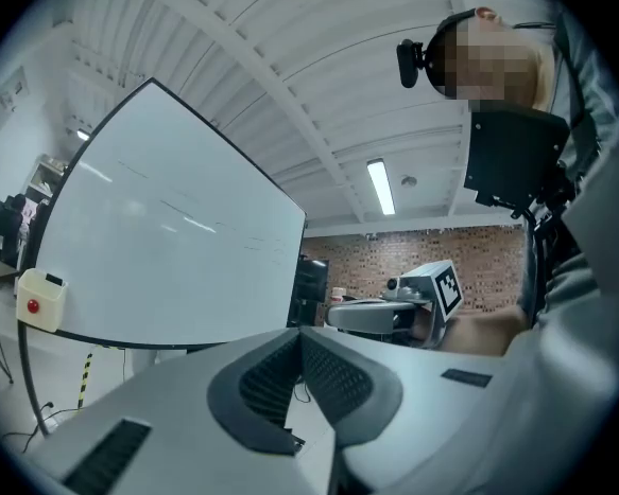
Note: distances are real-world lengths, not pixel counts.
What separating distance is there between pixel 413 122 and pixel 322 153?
1423mm

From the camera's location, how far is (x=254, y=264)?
97.2 cm

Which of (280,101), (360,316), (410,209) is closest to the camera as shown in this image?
(360,316)

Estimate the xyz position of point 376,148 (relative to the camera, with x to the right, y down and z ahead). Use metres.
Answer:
(1.092, -1.586, 2.237)

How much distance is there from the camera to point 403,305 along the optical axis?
20.1 cm

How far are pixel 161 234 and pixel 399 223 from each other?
431.0cm

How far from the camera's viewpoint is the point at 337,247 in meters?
4.352

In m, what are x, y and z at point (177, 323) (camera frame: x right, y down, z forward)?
(-0.578, 0.344, 0.544)

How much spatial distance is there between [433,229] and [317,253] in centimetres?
305.6

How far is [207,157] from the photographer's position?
2.217 feet

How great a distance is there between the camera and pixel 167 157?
1.629 feet

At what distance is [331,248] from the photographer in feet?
14.497

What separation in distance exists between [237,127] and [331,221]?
3.382 m

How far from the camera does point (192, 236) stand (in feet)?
2.090

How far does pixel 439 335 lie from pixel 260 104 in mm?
2776

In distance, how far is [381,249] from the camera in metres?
3.739

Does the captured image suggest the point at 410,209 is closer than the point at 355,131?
No

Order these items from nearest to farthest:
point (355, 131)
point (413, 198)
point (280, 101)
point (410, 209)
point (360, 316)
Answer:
1. point (360, 316)
2. point (280, 101)
3. point (355, 131)
4. point (413, 198)
5. point (410, 209)

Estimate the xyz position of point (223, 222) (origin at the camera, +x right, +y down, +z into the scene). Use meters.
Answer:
(-0.461, -0.136, 0.784)

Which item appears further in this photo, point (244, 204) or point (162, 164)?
point (244, 204)

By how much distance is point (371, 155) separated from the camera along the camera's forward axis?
7.858 feet

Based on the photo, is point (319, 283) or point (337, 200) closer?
point (319, 283)

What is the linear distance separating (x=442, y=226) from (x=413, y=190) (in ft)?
3.758
